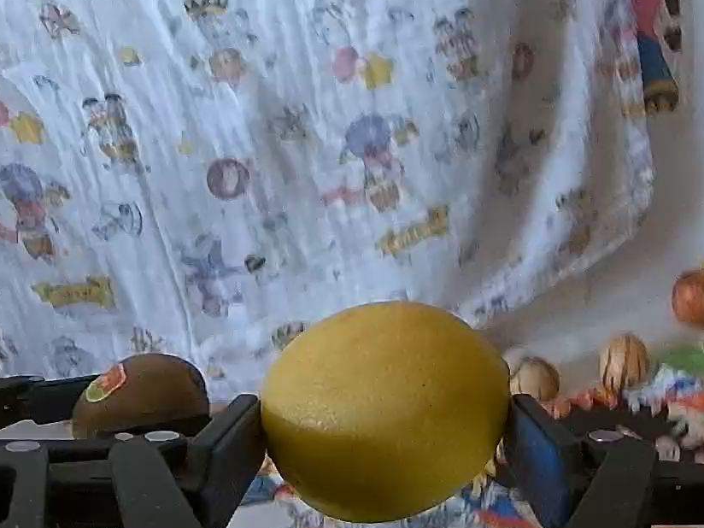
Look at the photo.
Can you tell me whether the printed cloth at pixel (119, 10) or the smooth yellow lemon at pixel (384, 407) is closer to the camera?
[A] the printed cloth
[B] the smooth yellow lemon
[B]
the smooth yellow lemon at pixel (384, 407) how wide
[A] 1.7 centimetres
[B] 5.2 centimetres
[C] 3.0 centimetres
[B]
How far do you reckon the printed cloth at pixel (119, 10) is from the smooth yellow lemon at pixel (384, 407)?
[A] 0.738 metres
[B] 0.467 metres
[B]
